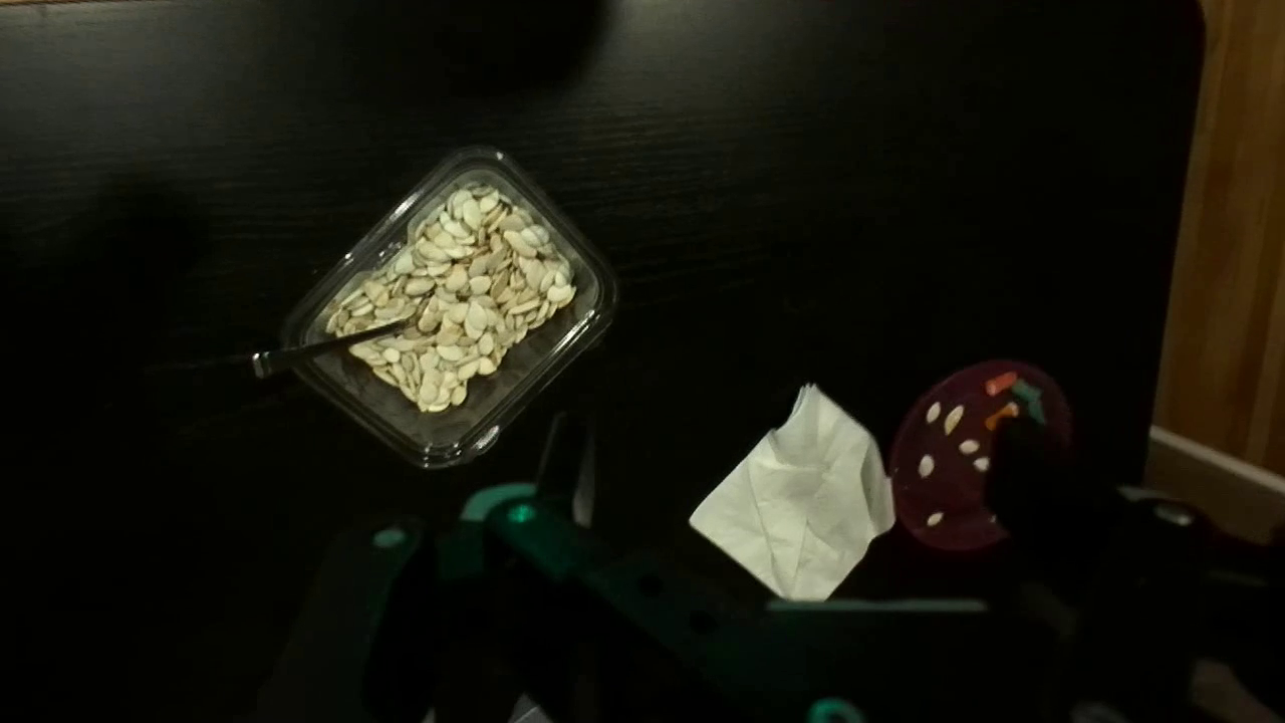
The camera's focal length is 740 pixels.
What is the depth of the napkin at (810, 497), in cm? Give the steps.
True size ≈ 15.0 cm
Opposite edges: (748, 569), (868, 433)
Size in pixels = sqrt((868 - 748)^2 + (569 - 433)^2) = 181 px
Distance from the camera = focal length * true size / size in pixels = 740 * 15.0 / 181 = 61.3 cm
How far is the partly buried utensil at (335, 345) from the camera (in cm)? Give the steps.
True size ≈ 9.9 cm
Opposite edges: (253, 367), (399, 330)
Size in pixels = sqrt((399 - 253)^2 + (367 - 330)^2) = 151 px
Distance from the camera = focal length * true size / size in pixels = 740 * 9.9 / 151 = 48.5 cm
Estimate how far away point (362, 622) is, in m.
0.09
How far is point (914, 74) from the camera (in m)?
0.56
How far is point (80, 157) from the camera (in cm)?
44.7
